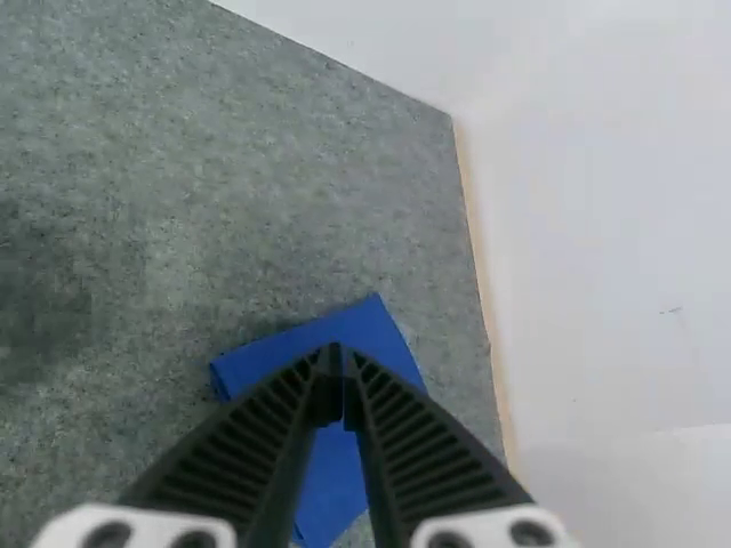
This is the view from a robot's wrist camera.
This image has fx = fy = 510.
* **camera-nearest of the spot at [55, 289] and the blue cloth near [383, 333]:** The spot at [55, 289]
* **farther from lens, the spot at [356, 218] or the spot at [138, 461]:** The spot at [356, 218]
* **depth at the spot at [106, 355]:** 0.331 m
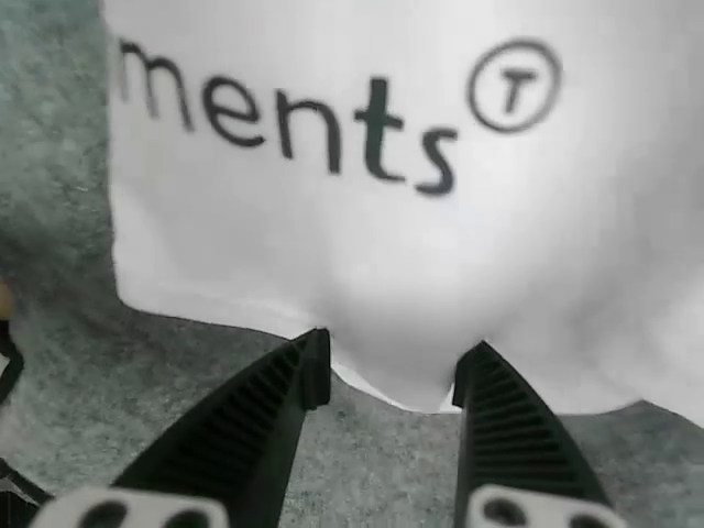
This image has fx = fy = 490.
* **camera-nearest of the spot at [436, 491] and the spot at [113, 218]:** The spot at [113, 218]
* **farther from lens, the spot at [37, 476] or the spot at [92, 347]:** The spot at [37, 476]
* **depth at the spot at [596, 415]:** 0.180 m
